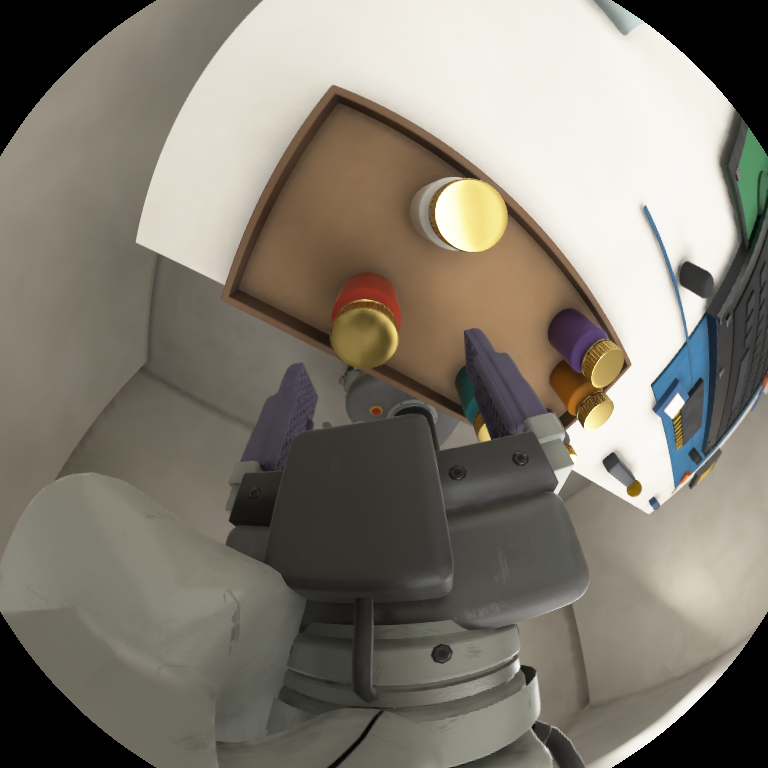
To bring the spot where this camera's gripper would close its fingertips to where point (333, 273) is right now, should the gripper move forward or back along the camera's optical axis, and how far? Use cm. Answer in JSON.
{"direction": "forward", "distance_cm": 7.7}

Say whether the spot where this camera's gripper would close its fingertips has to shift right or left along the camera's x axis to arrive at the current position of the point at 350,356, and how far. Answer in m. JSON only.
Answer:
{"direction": "left", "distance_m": 0.025}

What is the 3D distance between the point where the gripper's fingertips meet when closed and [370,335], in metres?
0.032

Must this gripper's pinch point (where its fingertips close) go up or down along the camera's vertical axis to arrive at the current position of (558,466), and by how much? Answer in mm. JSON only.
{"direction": "down", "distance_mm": 36}

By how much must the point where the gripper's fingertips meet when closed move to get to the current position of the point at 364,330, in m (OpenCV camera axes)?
(-0.014, -0.025, 0.019)

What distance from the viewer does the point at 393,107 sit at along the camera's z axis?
14.3 centimetres

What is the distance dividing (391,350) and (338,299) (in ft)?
0.191

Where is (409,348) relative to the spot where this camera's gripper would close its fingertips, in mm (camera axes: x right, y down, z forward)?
(26, -27, 128)

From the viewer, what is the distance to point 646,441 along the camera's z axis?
0.456 meters

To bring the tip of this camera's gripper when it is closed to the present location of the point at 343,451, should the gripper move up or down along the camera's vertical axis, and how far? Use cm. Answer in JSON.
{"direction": "down", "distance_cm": 2.4}

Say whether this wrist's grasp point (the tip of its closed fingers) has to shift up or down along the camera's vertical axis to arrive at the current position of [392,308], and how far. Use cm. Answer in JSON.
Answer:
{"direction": "up", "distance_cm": 4.5}

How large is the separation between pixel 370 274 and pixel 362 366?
0.293 feet

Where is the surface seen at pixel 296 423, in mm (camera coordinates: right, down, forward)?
(-45, 20, 132)

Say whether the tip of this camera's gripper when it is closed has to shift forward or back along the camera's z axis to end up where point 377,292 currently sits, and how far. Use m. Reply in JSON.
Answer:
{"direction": "forward", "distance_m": 0.033}

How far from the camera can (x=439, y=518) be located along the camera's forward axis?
0.037m

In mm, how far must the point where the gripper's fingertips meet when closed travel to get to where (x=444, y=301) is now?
133

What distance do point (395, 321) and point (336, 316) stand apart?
0.135 feet

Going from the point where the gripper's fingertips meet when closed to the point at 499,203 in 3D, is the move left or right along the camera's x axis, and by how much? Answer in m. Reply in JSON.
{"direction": "right", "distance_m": 0.068}

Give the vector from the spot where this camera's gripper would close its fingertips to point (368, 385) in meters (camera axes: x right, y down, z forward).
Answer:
(-0.055, 0.016, 0.773)

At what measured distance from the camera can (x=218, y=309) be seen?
98.4 centimetres
